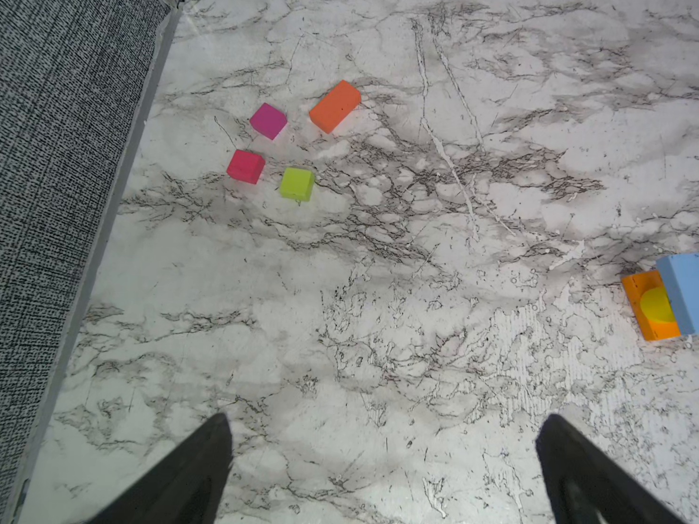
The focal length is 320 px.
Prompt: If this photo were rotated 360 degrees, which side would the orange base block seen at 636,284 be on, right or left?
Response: right

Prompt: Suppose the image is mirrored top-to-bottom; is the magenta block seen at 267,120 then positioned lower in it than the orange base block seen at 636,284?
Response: yes

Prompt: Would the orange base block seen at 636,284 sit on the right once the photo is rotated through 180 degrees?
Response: no

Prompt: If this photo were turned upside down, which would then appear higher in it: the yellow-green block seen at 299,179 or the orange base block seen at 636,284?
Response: the orange base block

